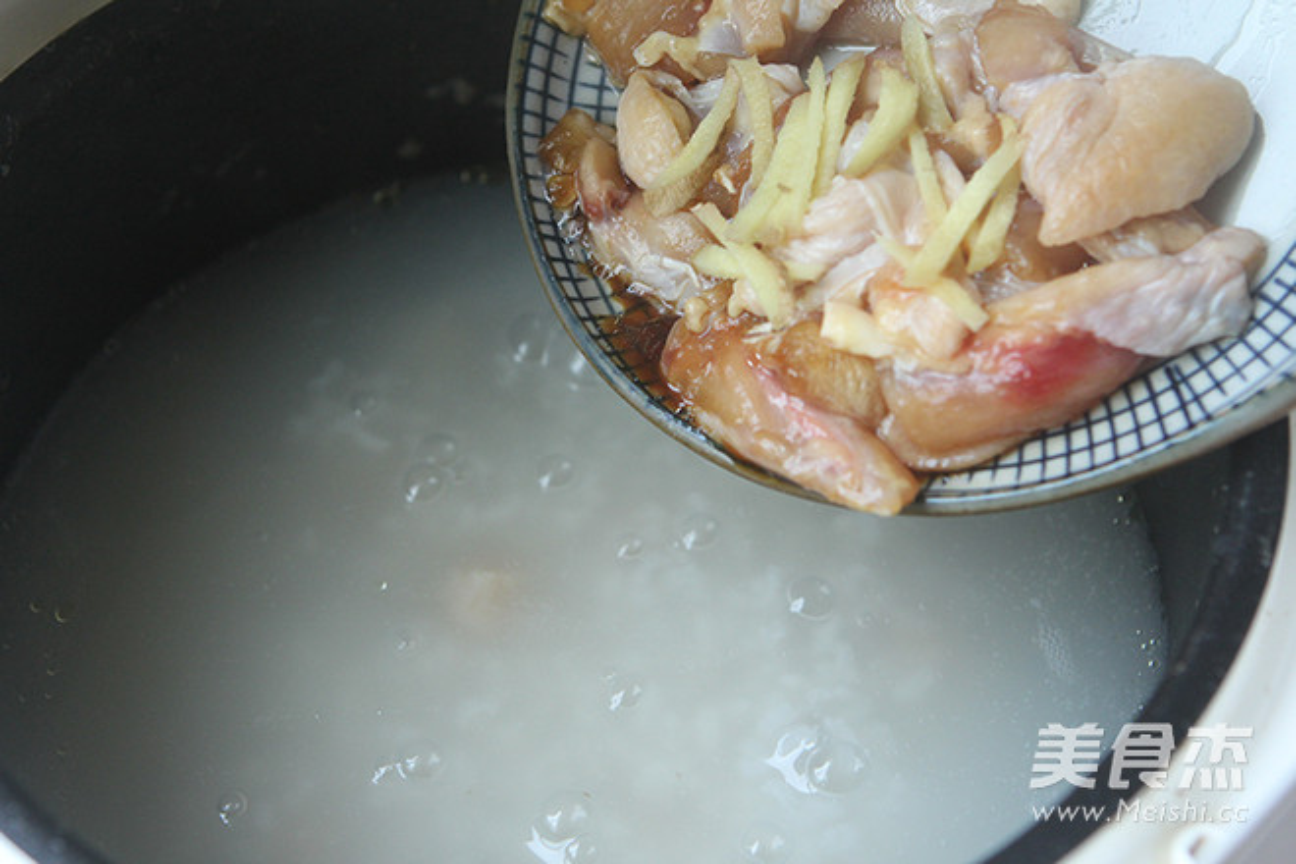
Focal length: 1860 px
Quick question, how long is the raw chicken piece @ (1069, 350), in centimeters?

Approximately 7.5 cm.

